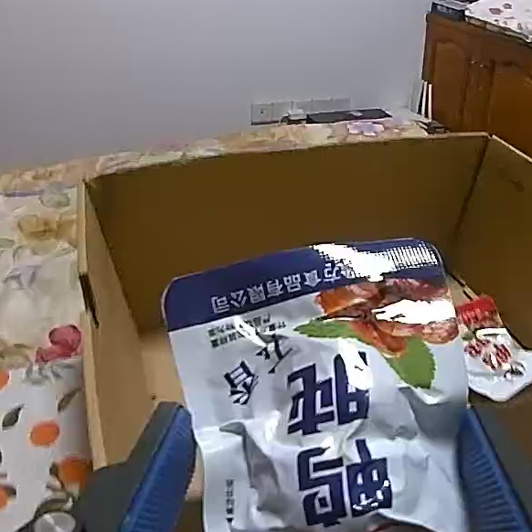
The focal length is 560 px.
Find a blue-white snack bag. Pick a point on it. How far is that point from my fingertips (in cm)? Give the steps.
Where the fingertips would meet: pixel (329, 416), depth ≈ 13.1 cm
Blue-white snack bag: pixel (322, 366), depth ≈ 11.5 cm
Forward = object depth - fingertip depth = 11.5 - 13.1 = -1.6 cm
Right of the fingertips ≈ -0.1 cm
Down from the fingertips ≈ -1.5 cm
Straight-line distance = √(forward² + right² + down²) = √((-1.6)² + (-0.1)² + (-1.5)²) = 2.2 cm
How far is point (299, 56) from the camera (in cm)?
208.6
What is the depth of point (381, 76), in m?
2.272
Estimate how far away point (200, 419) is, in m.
0.117
